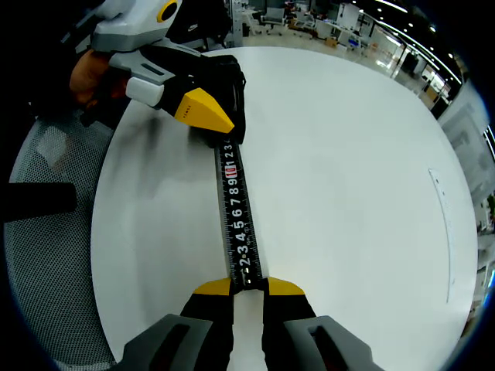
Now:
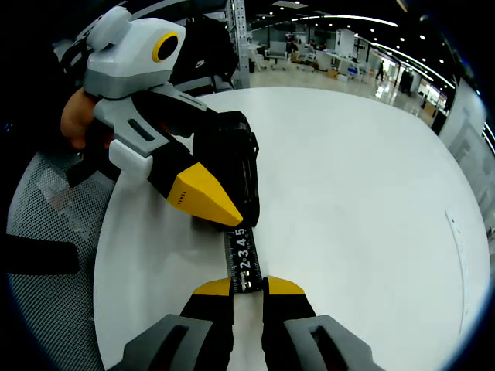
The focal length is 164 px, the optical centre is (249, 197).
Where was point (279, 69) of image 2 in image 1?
[275, 34]
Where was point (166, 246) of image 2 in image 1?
[162, 172]
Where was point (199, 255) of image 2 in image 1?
[191, 174]
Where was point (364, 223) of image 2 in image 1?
[343, 156]
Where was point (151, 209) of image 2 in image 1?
[148, 146]
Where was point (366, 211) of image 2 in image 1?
[346, 147]
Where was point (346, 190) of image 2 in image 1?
[326, 128]
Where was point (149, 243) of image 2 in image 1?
[146, 172]
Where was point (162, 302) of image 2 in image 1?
[155, 223]
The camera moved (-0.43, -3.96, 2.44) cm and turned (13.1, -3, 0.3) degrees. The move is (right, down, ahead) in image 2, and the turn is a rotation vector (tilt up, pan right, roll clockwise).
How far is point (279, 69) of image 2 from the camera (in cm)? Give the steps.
Match in image 1: (275, 34)
Lens distortion: too large to triangulate
Depth by eye ≈ 301.8 cm
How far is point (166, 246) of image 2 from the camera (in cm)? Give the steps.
Match in image 1: (162, 172)
Lens distortion: too large to triangulate
Depth by eye ≈ 14.6 cm
